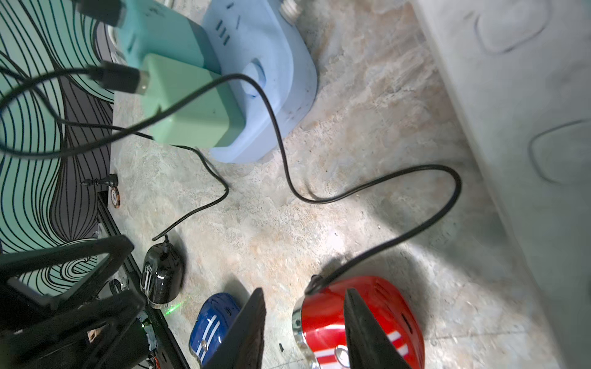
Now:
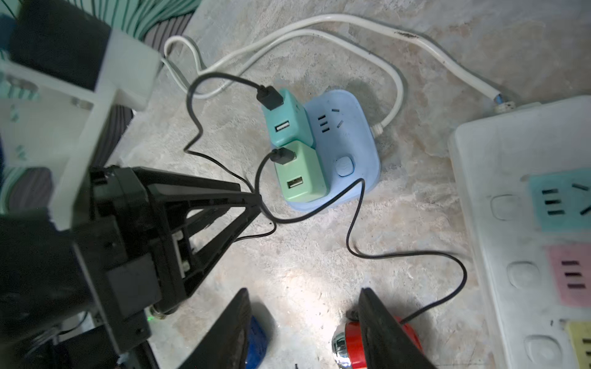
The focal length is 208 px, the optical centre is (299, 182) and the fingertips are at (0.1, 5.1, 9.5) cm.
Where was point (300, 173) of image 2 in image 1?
[158, 98]
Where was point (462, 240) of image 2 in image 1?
[455, 134]
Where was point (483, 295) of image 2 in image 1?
[501, 212]
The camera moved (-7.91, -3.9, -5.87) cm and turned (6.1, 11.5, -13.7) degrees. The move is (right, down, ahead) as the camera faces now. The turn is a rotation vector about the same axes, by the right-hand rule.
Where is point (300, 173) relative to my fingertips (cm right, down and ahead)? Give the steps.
Match in image 1: (158, 98)
Lens distortion: small
With the camera's turn undone = (158, 98) rotated by (-6.1, -11.5, 13.7) degrees = (123, 72)
Disparity in x = 123 - 300 = -177 px
Pixels from centre = 123 - 299 = -176 px
Depth = (focal length × move right - pixels from centre × move ahead) / disparity = (208 × (-7.91) - (-176) × (-5.87)) / (-177) = (-1645.28 - 1033.12) / (-177) = -2678.4 / (-177) = 15.1 cm
Right of the camera = (x - centre x) × depth / focal length = (300 - 299) × 15.1 / 208 = 0.1 cm
Down from the camera = (y - centre y) × depth / focal length = (173 - 182) × 15.1 / 208 = -0.7 cm
Offset = (right, down, depth) - fingertips = (0.1, -0.7, 15.1) - (0.1, 5.1, 9.5) = (0.0, -5.8, 5.6) cm
Would the fingertips close on that exact spot? no
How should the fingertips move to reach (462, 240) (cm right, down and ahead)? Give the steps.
Match in image 1: (455, 134)
Lens distortion: small
With the camera's turn undone = (455, 134) rotated by (-6.1, -11.5, 13.7) degrees = (400, 190)
Disparity in x = 400 - 462 = -62 px
Pixels from centre = 400 - 299 = 101 px
Depth = (focal length × move right - pixels from centre × move ahead) / disparity = (208 × (-7.91) - 101 × (-5.87)) / (-62) = (-1645.28 - (-592.87)) / (-62) = -1052.41 / (-62) = 17.0 cm
Right of the camera ≈ 13.2 cm
Down from the camera ≈ 4.5 cm
Offset = (right, down, depth) - fingertips = (13.2, 4.5, 17.0) - (0.1, 5.1, 9.5) = (13.1, -0.6, 7.5) cm
Would the fingertips close on that exact spot? no
